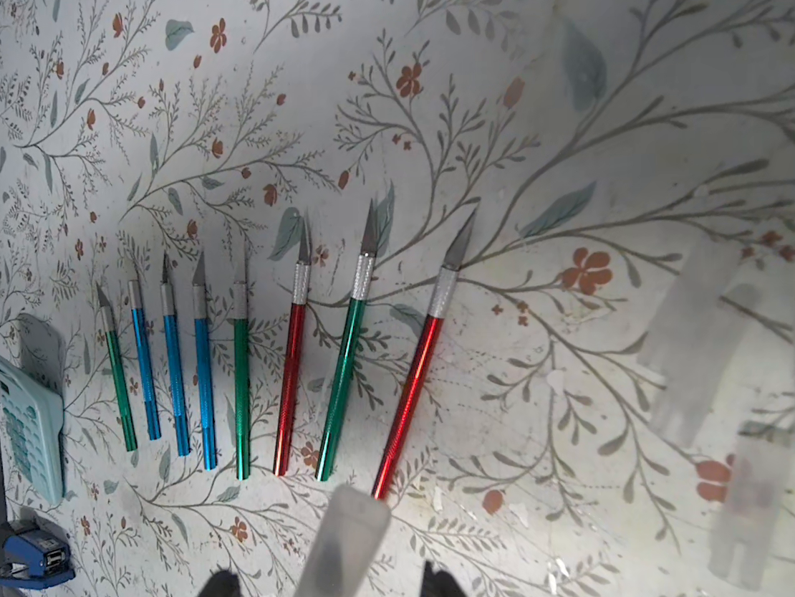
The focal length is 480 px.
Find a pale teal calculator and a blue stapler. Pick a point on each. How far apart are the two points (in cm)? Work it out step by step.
Pale teal calculator: at (30, 405), depth ≈ 46.5 cm
Blue stapler: at (35, 551), depth ≈ 49.1 cm
Difference in the image plane ≈ 14.4 cm
Depth difference = 49.1 - 46.5 = 2.6 cm
Total distance = √(difference in the image plane² + depth difference²) = √(14.4² + 2.6²) = 14.6 cm
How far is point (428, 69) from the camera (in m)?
0.204
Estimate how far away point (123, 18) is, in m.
0.353
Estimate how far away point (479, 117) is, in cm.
19.1
